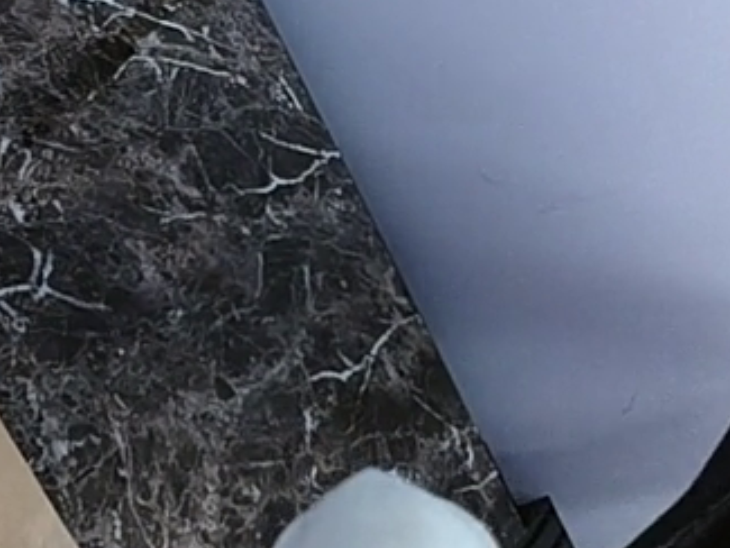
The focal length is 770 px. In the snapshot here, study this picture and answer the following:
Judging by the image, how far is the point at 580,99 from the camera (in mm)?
705

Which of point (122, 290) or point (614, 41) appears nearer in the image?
point (122, 290)

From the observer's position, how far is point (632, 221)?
69.8 cm

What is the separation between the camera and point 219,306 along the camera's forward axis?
0.512m

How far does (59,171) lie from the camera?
0.446 meters

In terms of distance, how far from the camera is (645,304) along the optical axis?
70.3 centimetres

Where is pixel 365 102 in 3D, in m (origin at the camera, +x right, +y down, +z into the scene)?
(0.000, -0.185, 0.818)

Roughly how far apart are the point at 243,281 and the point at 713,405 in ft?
1.505

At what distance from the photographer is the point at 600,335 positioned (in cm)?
72.9

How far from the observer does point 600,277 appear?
2.365ft

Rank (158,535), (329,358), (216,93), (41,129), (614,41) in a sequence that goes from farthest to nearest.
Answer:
(614,41), (216,93), (329,358), (41,129), (158,535)

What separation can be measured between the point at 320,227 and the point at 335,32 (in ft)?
0.913

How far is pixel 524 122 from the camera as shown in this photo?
0.736m

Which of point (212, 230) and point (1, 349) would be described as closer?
point (1, 349)

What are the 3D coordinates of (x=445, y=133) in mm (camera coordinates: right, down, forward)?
(83, -143, 778)

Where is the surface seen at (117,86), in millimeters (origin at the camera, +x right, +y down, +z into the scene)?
(-178, -135, 526)

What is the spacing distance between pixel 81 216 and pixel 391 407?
29.8cm

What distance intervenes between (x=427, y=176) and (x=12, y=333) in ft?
1.669

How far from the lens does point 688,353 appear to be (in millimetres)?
688

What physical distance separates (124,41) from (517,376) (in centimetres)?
49.5

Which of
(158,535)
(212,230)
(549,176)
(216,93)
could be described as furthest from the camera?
(549,176)

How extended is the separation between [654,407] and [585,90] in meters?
0.314

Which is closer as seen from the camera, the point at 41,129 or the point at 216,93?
the point at 41,129
